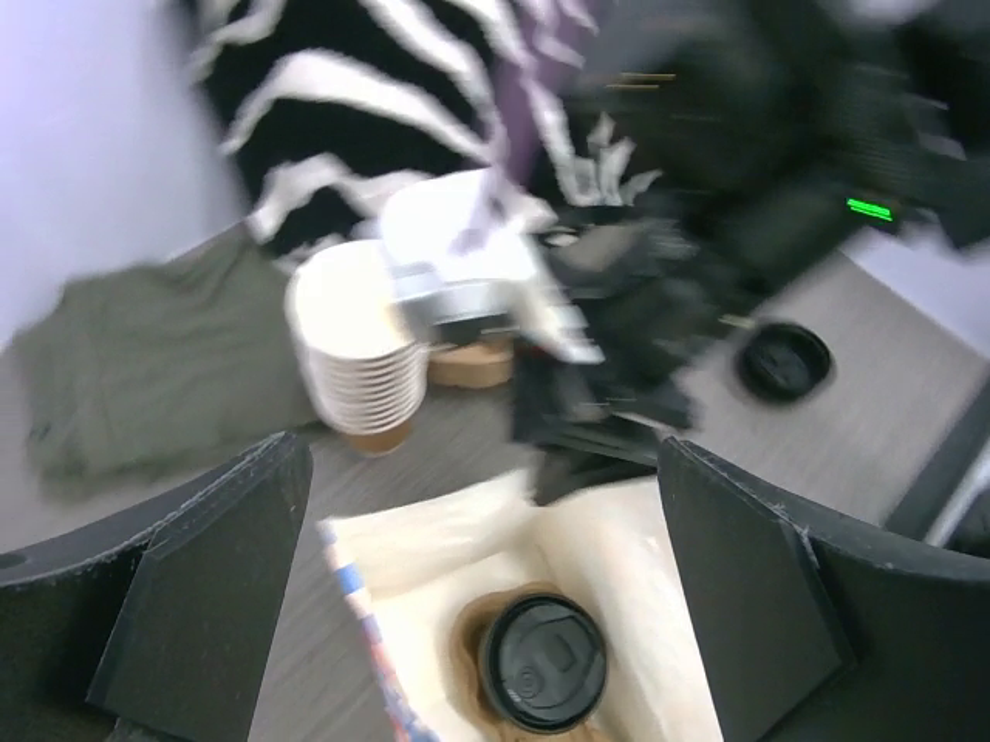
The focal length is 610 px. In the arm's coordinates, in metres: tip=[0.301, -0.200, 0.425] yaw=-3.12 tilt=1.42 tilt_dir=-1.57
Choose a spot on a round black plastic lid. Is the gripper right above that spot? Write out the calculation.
Round black plastic lid: at (545, 665)
Going straight down, the gripper lands at: (445, 651)
Error right in the picture ≈ 0.064 m
Error up in the picture ≈ -0.020 m
Picture right, in the arm's axes = (cos(yaw), sin(yaw)) = (cos(-3.12), sin(-3.12)) = (-1.000, -0.022)
Picture up, in the arm's axes = (-sin(yaw), cos(yaw)) = (0.022, -1.000)
Move = error right · picture right + error up · picture up = 0.064 · (-1.000, -0.022) + (-0.020) · (0.022, -1.000) = (-0.064, 0.019) m
Goal = tip + move = (0.301, -0.200) + (-0.064, 0.019) = (0.237, -0.181) m
Distance to move = √((-0.064)² + 0.019²) = 0.067 m
Lined up (within 0.02 m)? 0.067 ≥ 0.02, so no
